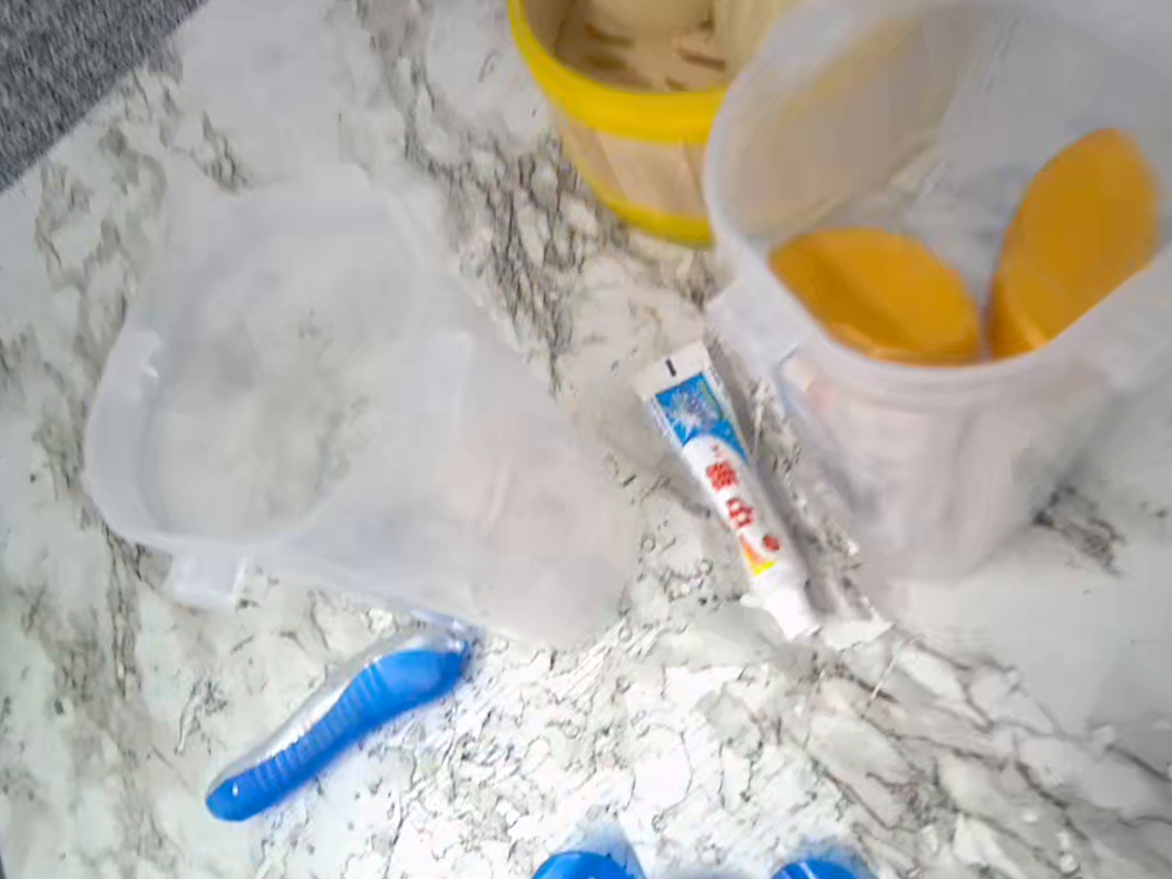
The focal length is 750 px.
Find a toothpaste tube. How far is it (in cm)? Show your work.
Pixel: (681, 386)
Edge pixels: (667, 358), (796, 638)
Apparent size = √((796 − 667)² + (638 − 358)²) = 308 px
True size ≈ 10.8 cm
Depth = focal length × true size ÷ apparent size = 750 × 10.8 ÷ 308 = 26.3 cm
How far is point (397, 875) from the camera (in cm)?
25.6
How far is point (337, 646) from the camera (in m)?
0.291
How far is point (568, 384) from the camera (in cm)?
29.8
